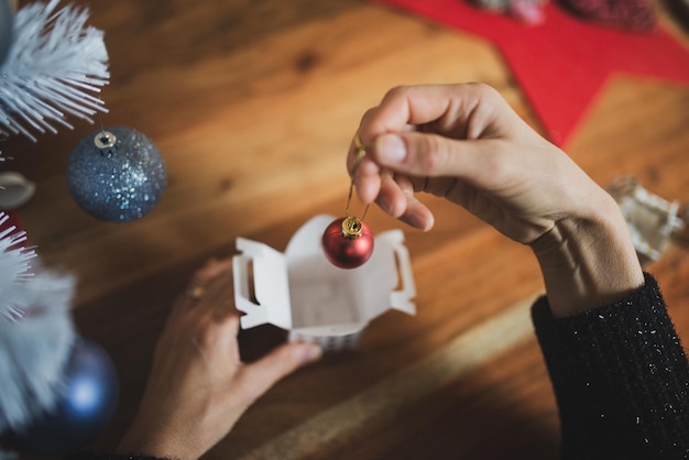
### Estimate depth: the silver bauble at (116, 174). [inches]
16.5 inches or so.

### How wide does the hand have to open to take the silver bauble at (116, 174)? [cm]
5.5 centimeters or so.

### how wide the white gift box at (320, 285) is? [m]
Around 0.116 meters, I'd say.

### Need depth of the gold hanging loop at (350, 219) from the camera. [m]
That's 0.436 meters.

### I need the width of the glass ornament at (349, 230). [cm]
About 2.7 centimeters, judging by the image.

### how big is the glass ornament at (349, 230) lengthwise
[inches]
Roughly 3.0 inches at its longest.

